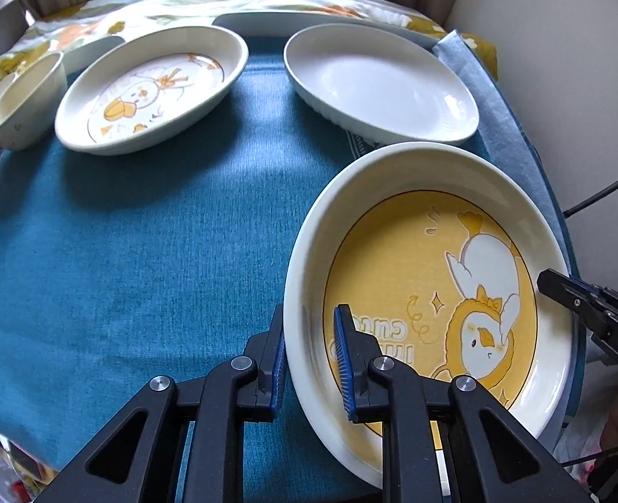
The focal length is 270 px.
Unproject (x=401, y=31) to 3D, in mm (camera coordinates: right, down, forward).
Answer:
(101, -241, 212)

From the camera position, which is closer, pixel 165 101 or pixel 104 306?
pixel 104 306

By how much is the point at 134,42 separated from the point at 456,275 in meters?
0.35

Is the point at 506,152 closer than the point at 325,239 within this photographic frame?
No

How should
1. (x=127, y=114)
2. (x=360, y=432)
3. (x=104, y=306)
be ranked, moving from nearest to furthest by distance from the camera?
(x=360, y=432) → (x=104, y=306) → (x=127, y=114)

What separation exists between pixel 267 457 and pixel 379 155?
6.58 inches

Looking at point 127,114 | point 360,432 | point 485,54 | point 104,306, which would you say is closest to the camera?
point 360,432

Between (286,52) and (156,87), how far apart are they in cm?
11.8

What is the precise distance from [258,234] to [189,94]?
0.14m

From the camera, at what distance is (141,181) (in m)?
0.15

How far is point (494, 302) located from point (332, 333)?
0.346 ft

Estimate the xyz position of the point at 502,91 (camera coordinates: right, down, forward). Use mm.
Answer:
(167, -137, 158)

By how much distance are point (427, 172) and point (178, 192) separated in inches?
6.01

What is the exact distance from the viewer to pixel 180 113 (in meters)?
0.14

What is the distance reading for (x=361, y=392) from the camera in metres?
0.07

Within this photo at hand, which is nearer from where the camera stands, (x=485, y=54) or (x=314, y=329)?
(x=314, y=329)

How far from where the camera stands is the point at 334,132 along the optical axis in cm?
18.8

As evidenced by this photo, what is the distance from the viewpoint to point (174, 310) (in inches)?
5.16

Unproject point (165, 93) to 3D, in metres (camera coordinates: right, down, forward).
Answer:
(-0.122, -0.131, 0.176)

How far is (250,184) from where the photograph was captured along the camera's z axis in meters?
0.16

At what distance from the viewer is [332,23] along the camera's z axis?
20.5 centimetres

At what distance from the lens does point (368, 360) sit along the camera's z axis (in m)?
0.08

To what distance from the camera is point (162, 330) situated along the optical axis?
0.415ft
